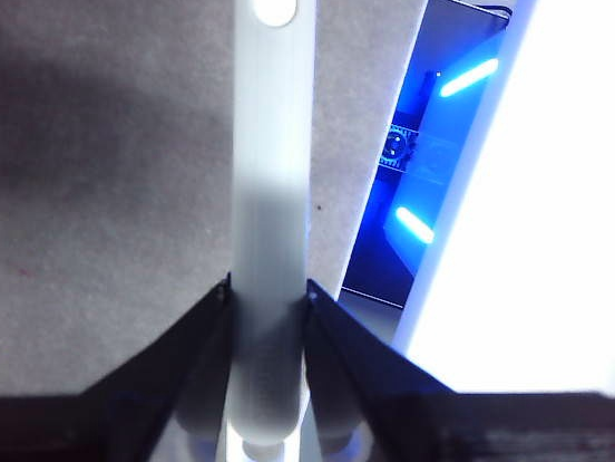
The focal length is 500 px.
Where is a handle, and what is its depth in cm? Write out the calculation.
Pixel: (270, 150)
Endpoints: (233, 192), (309, 194)
Apparent size = √((309 - 233)² + (194 - 192)²) = 76 px
Physical size ≈ 1.7 cm
Distance from the camera = focal length · physical size / apparent size = 500 · 1.7 / 76 = 11.2 cm
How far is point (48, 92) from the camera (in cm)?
23.1
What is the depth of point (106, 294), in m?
0.242
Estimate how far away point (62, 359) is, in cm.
24.5
